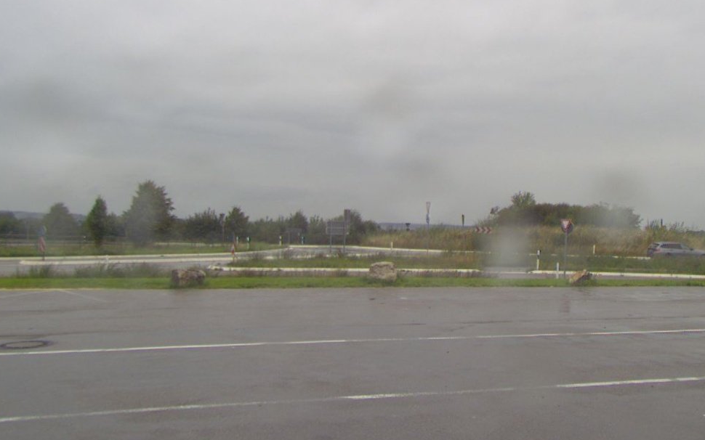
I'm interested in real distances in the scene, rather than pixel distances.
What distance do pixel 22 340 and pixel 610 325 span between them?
8835mm

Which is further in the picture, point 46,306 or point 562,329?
point 46,306

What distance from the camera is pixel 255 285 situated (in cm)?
1730

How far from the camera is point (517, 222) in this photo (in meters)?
70.4

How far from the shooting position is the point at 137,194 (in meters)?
61.3

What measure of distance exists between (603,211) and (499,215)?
1103 centimetres

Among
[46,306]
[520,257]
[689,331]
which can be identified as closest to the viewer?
[689,331]

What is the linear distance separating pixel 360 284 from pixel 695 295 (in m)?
8.25

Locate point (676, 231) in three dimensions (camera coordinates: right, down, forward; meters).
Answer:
(28.23, 1.01, 60.44)

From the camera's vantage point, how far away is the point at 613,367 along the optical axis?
8013mm

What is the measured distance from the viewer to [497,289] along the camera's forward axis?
681 inches

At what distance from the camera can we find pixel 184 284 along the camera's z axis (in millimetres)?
17988

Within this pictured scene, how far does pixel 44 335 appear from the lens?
1025cm

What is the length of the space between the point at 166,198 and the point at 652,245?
130ft

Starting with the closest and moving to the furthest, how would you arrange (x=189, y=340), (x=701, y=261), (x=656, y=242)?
1. (x=189, y=340)
2. (x=701, y=261)
3. (x=656, y=242)

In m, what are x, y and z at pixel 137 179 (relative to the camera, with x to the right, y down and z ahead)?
(-18.08, -3.24, 62.38)

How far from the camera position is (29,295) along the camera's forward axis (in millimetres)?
15208

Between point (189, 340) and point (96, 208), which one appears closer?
point (189, 340)

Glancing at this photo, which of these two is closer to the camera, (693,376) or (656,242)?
(693,376)

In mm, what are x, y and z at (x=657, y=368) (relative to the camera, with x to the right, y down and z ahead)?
(3501, 1641, 7949)

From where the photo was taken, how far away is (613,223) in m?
67.5

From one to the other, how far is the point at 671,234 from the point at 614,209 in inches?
542

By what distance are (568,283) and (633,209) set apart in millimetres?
59262
